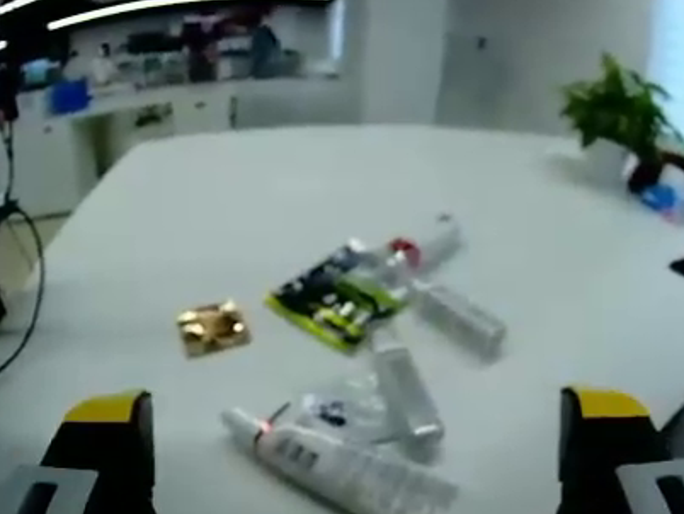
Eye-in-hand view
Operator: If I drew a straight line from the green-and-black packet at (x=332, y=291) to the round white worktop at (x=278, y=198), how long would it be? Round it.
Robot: 28 centimetres
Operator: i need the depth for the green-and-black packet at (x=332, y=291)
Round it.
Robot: 38 centimetres
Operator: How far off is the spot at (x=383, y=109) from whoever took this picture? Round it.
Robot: 272 centimetres
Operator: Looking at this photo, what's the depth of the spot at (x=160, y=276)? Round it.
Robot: 40 centimetres
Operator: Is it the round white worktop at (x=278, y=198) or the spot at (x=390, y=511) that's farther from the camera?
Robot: The round white worktop at (x=278, y=198)
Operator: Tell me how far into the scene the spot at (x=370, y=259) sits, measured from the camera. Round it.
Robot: 44 centimetres
